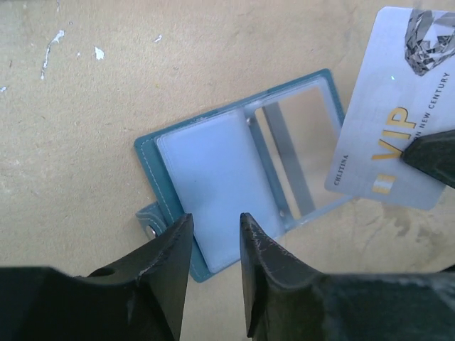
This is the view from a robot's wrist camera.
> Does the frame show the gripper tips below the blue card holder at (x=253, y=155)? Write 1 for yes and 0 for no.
1
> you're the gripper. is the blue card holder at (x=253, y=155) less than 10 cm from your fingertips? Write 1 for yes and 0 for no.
1
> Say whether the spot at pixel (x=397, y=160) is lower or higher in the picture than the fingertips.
higher
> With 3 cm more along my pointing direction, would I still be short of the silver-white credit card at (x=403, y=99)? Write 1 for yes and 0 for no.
0
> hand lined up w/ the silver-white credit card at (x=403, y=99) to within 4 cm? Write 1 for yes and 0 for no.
0
